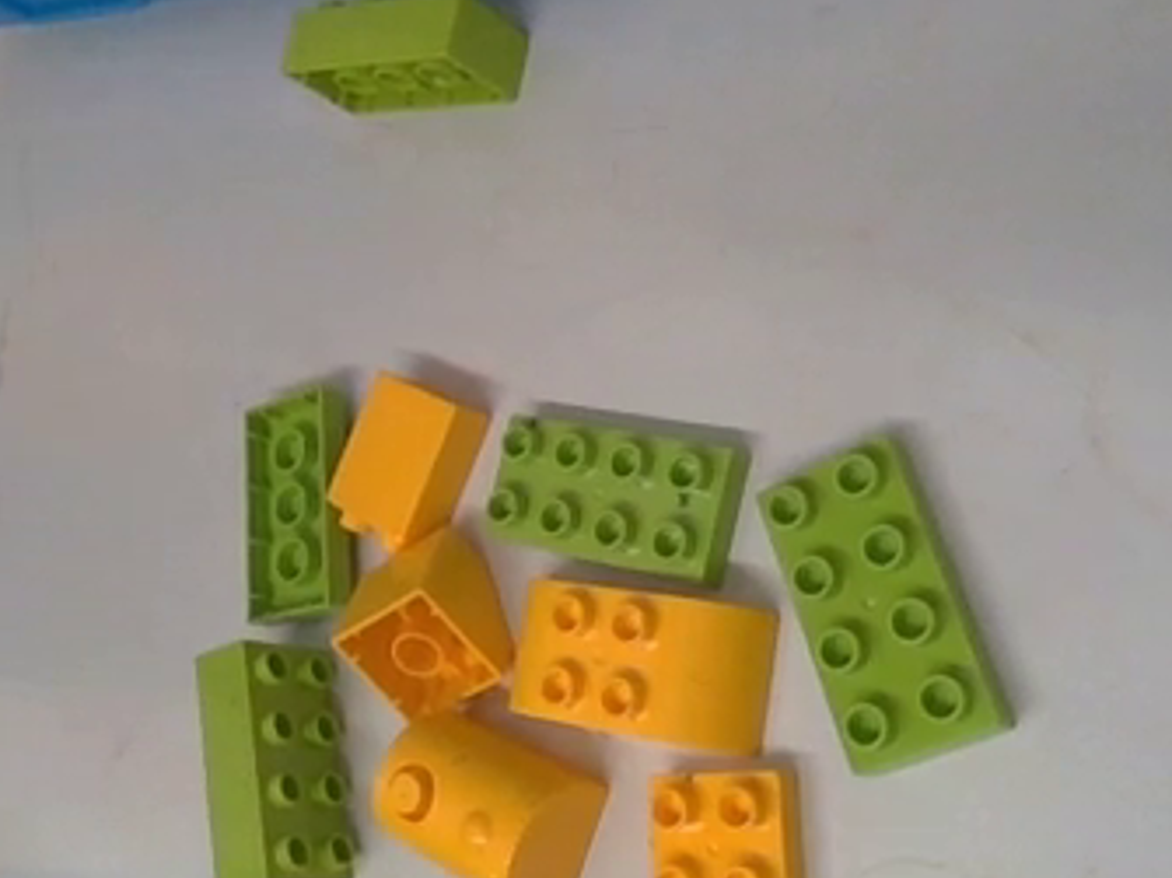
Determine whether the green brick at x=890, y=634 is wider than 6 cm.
no
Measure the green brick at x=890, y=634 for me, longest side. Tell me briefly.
around 6.4 cm
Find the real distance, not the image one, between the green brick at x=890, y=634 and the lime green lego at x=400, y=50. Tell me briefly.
About 20.0 cm.
